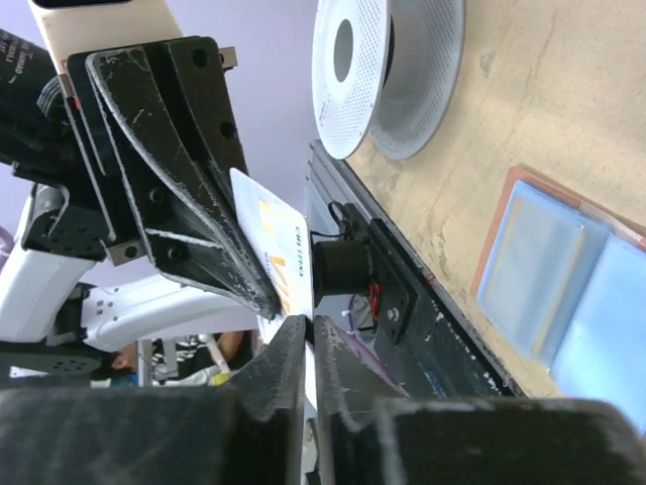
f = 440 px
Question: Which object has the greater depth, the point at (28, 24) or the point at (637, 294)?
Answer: the point at (28, 24)

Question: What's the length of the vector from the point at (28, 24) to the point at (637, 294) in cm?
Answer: around 67.4 cm

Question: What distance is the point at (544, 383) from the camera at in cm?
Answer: around 27.6 cm

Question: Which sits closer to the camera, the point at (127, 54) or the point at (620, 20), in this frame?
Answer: the point at (127, 54)

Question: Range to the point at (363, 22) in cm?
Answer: around 36.0 cm

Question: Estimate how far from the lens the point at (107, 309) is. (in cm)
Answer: around 46.3 cm

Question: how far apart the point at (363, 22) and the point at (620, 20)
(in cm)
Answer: around 19.4 cm

